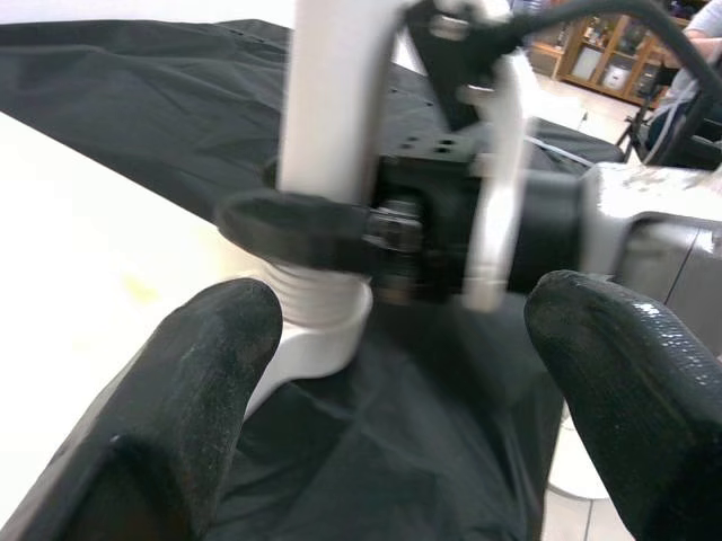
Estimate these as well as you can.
<question>Camera-wise, the surface at (517,62) or the surface at (535,508), which is closer? Format: JSON</question>
<answer>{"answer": "surface at (517,62)"}</answer>
<question>Find the distance between the surface at (172,140) and the camera. Report lengths in inches. Format: JSON</question>
<answer>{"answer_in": 13.9}</answer>
<question>Need the closer of the surface at (358,429) and the surface at (396,276) to the camera. Format: JSON</question>
<answer>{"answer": "surface at (396,276)"}</answer>
<question>The surface at (314,143) is how far from the camera in inches? Format: JSON</question>
<answer>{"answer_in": 6.1}</answer>
<question>Find the depth of the surface at (694,295). Report lengths in inches. Format: JSON</question>
<answer>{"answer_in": 5.7}</answer>
<question>how far apart the surface at (517,62) and the surface at (172,140)
Report lengths in inches. Format: JSON</question>
<answer>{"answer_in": 11.9}</answer>
<question>Tell me the distance between the surface at (314,143) and the surface at (358,429). Report lengths in inches. Format: JSON</question>
<answer>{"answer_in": 4.8}</answer>
